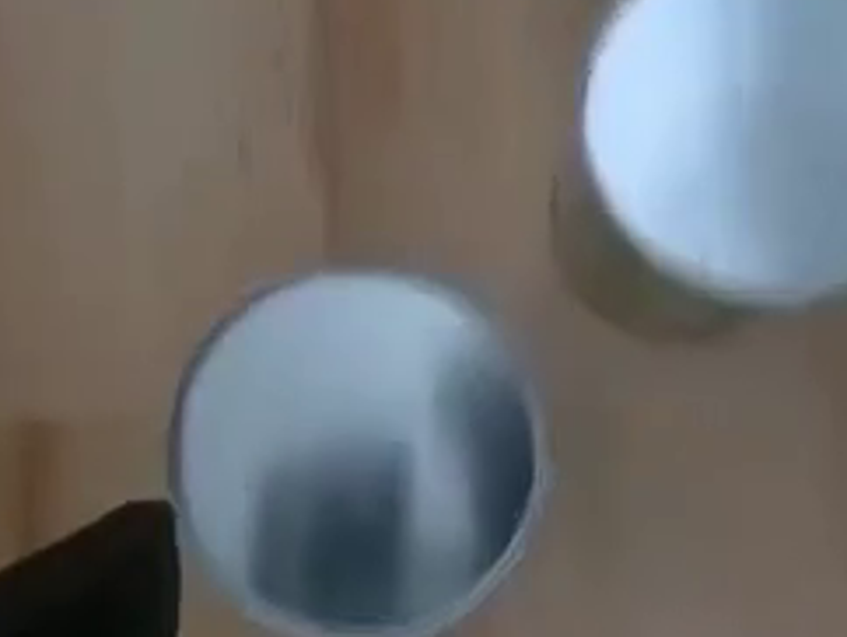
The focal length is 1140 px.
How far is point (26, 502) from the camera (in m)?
0.299
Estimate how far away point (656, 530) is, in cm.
29.3
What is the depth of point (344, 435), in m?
0.201
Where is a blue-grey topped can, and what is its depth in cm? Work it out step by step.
Pixel: (355, 460)
Endpoints: (169, 462), (551, 462)
Apparent size = 551 - 169 = 382 px
Real size ~ 6.8 cm
Depth = focal length * real size / apparent size = 1140 * 6.8 / 382 = 20.3 cm
